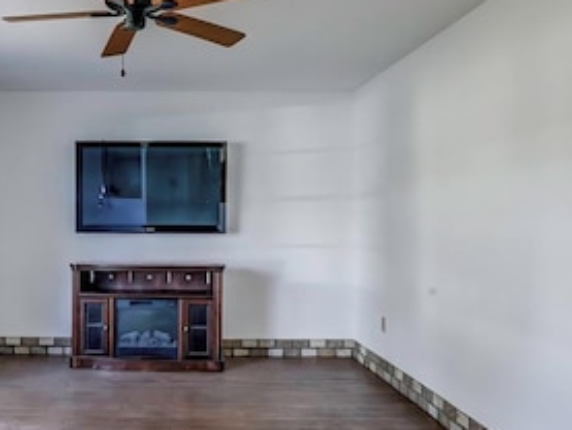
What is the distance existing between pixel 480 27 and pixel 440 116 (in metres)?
0.66

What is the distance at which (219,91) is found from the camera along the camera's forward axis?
531 centimetres

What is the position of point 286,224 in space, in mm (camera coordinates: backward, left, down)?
(-5508, 63, 91)

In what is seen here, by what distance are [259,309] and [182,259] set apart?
91 cm

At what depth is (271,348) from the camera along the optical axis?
5.43 metres

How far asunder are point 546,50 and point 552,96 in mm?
233

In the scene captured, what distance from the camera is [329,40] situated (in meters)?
3.92

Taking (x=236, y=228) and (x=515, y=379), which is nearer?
(x=515, y=379)

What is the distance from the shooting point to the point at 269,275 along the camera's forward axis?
5.46 metres

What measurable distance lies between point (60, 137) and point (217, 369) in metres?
2.71

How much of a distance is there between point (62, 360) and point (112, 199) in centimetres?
163

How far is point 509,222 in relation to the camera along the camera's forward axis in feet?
10.8

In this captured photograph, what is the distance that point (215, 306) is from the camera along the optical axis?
4.91m

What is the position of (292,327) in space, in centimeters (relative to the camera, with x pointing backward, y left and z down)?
(-549, 0, 112)

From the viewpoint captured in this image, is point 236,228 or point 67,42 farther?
point 236,228

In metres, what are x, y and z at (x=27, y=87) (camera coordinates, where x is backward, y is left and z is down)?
(-4.74, 2.49, -1.23)

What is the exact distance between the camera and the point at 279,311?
5.47 m

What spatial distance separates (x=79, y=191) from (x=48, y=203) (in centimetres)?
39

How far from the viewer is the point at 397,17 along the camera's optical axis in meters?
3.57

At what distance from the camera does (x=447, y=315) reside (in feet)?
12.8

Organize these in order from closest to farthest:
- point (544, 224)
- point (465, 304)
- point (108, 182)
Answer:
1. point (544, 224)
2. point (465, 304)
3. point (108, 182)

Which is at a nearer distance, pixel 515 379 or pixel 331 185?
pixel 515 379

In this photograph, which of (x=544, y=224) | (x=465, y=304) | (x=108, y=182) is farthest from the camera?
(x=108, y=182)
